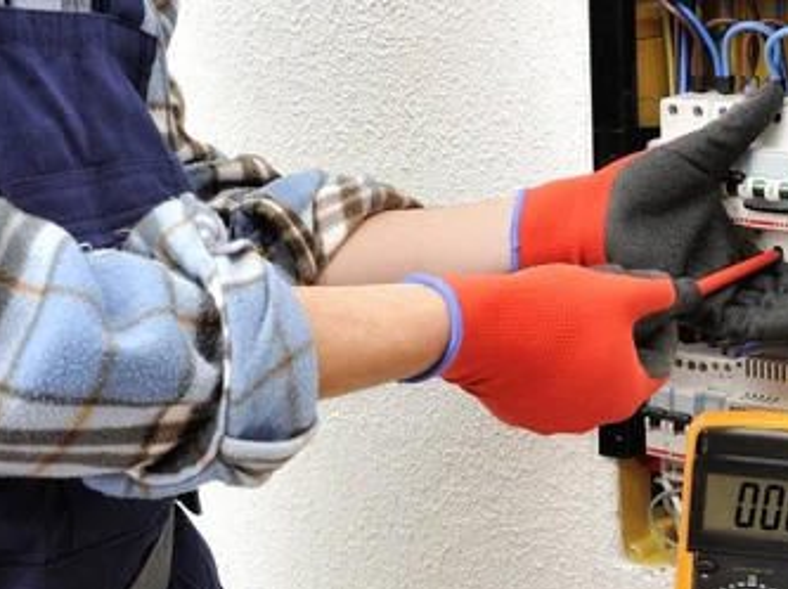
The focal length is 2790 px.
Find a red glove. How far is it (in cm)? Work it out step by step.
Pixel: (562, 344)
Opposite edges: (415, 379), (675, 337)
Apparent span = √((675 - 415)² + (379 - 337)²) = 263 px
Physical span ≈ 14.0 cm
Distance = focal length × physical span / apparent span = 2790 × 14.0 / 263 = 148.5 cm
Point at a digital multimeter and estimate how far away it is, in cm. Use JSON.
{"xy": [756, 578], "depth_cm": 159.7}
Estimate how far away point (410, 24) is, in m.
1.731
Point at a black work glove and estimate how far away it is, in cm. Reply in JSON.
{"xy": [687, 230], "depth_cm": 156.0}
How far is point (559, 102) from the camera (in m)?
1.670
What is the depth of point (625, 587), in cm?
174.2
